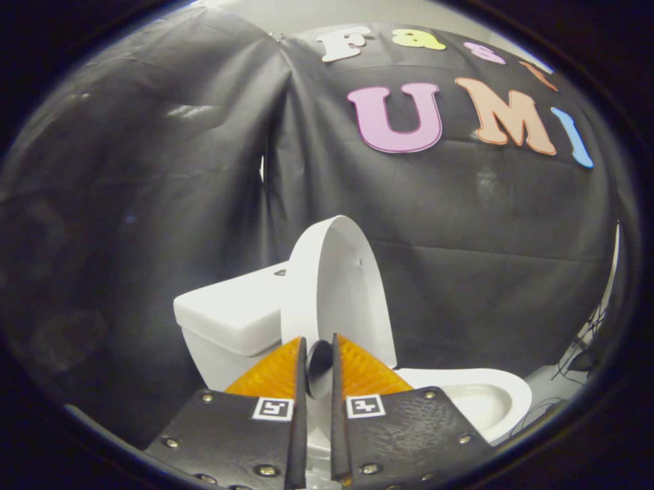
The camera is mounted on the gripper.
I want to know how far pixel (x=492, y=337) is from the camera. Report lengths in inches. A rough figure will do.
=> 22in
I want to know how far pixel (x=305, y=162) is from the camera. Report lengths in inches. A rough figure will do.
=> 28in
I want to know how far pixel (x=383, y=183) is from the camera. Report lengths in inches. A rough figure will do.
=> 27in
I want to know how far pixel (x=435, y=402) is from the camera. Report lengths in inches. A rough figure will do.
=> 2in
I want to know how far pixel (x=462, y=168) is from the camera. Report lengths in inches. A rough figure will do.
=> 22in
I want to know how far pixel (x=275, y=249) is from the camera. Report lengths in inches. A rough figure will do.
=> 26in
